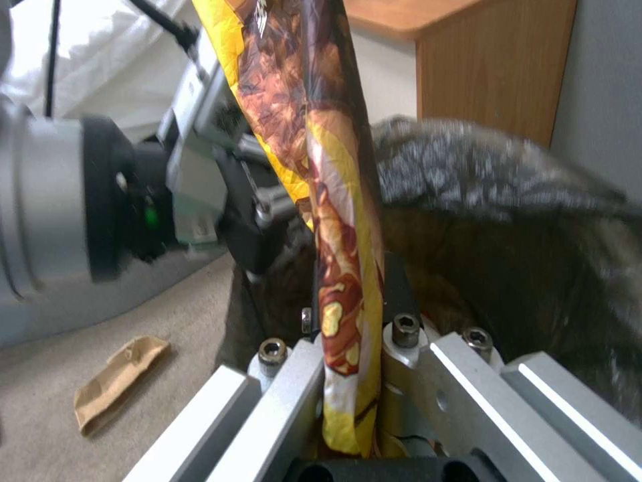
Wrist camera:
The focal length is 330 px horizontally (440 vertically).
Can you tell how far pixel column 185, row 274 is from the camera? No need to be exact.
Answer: It's about 87cm away.
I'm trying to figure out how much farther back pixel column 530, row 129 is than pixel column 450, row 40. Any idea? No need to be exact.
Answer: The gap is 15cm.
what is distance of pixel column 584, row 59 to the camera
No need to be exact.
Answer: 55cm from the camera.
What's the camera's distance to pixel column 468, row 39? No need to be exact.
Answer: Its depth is about 45cm.
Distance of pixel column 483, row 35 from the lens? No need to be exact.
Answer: 46cm, roughly.
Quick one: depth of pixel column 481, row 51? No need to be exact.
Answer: That's 47cm.
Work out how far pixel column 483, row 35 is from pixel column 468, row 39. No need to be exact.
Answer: Straight line: 3cm.
